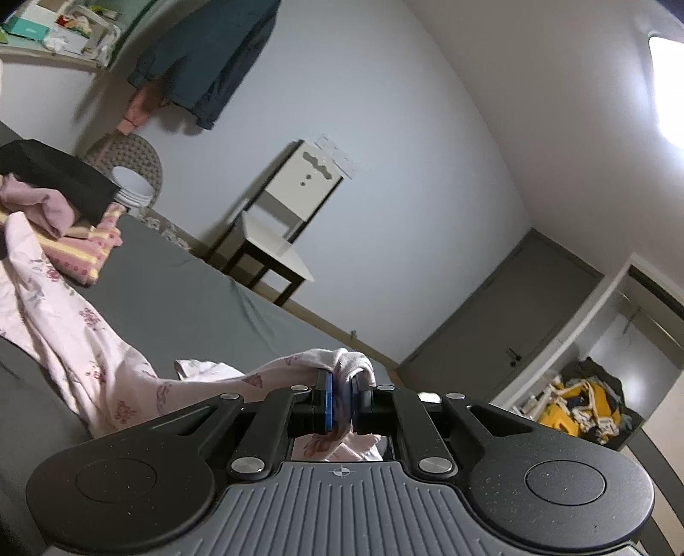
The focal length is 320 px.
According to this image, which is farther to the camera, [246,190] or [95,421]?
[246,190]

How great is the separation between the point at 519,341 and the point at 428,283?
35.85 inches

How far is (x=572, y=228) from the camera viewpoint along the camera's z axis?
201.3 cm

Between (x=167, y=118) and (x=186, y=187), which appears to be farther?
(x=186, y=187)

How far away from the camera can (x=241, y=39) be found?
999mm

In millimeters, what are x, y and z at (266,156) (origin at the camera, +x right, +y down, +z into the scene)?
(-411, -762, 1594)

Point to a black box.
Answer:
(55, 175)

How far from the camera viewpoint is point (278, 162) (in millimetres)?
1638

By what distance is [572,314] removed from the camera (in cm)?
207.5

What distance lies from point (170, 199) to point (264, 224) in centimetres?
57.6

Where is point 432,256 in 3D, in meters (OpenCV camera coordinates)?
(0.715, -0.309, 2.422)

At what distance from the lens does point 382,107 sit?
1650mm

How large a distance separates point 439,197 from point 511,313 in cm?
119.5

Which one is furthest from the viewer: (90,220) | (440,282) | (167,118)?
(440,282)

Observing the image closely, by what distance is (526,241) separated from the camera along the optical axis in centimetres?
269.2

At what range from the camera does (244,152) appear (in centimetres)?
153.6

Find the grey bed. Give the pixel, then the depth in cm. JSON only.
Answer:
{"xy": [193, 291], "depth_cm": 56.3}

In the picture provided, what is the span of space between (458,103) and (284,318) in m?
1.911

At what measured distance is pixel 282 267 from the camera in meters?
1.449
